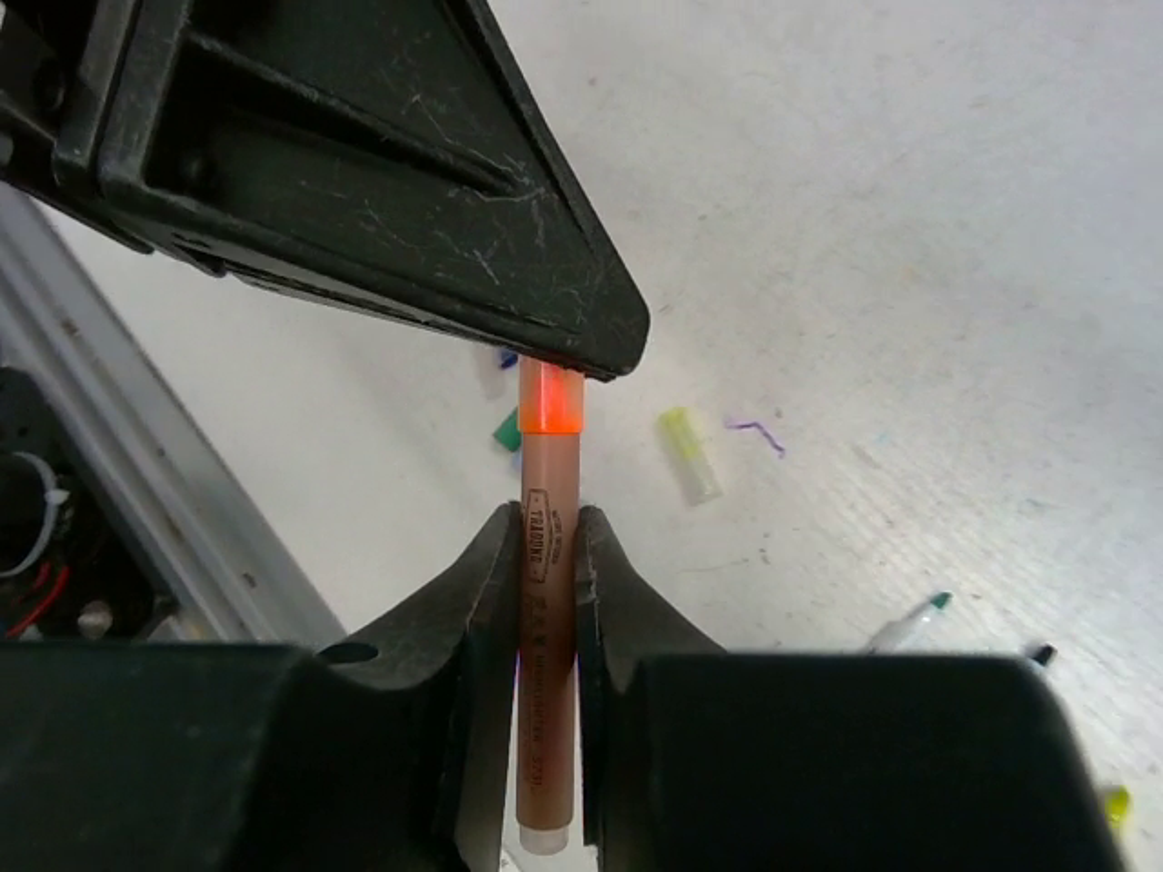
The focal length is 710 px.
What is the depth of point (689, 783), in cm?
3.1
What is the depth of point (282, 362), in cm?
36.5
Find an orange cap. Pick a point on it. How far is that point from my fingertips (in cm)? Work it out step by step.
Where the fingertips would meet: pixel (551, 526), depth ~ 14.9 cm
Orange cap: pixel (551, 407), depth ~ 13.4 cm
Forward = object depth - fingertip depth = 13.4 - 14.9 = -1.5 cm
Right of the fingertips ~ 0.1 cm
Down from the fingertips ~ -2.4 cm
Straight-line distance = sqrt(forward**2 + right**2 + down**2) = sqrt((-1.5)**2 + 0.1**2 + (-2.4)**2) = 2.8 cm
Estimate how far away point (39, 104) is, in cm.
8.6
